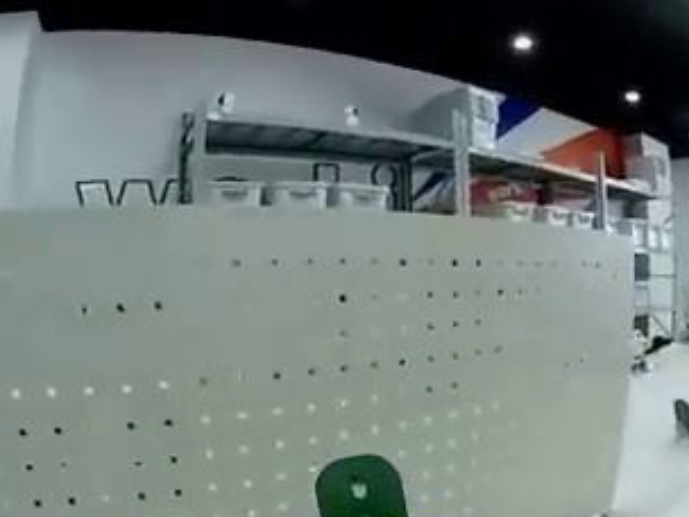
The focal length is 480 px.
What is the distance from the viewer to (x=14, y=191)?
2026 mm

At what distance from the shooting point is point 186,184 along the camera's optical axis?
259.1 centimetres

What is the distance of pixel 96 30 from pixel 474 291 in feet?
9.712

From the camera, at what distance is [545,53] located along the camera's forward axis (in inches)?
139.17

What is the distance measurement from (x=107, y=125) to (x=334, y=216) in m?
2.601

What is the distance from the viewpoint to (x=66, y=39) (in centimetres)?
232.7

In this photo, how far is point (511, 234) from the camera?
1.377ft

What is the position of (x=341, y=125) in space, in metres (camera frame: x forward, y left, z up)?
(2.463, 0.020, 0.700)

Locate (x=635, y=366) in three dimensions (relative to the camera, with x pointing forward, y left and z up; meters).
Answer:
(1.338, -0.958, -0.336)

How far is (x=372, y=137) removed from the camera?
2602mm

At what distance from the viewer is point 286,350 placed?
0.327 meters

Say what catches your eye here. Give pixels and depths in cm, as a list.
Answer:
- white pegboard (277,404): 32.3 cm
- green hook (359,490): 12.0 cm

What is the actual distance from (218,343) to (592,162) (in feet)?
15.985

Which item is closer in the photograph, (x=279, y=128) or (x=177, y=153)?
(x=279, y=128)

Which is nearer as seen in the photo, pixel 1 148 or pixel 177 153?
pixel 1 148

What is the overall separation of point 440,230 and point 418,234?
0.023 meters

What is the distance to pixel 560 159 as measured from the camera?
4087mm

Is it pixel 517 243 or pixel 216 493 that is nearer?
pixel 216 493
